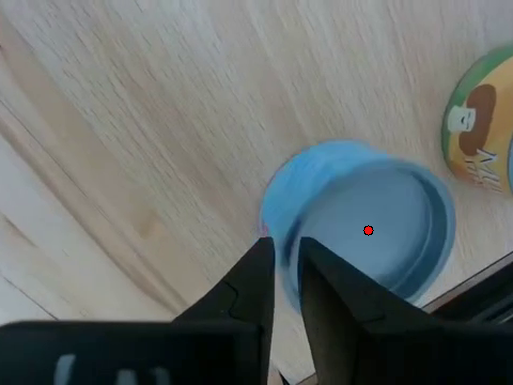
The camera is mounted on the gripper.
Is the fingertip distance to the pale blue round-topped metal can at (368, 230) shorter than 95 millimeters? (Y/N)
Y
